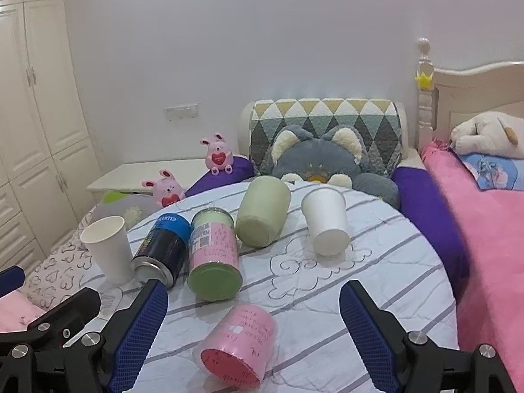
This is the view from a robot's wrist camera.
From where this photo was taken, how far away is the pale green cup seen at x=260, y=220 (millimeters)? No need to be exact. about 393 millimetres
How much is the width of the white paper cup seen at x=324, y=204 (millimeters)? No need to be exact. about 56 millimetres
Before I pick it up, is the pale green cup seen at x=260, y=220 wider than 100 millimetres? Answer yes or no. no
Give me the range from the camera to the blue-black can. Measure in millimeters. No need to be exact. about 340 millimetres
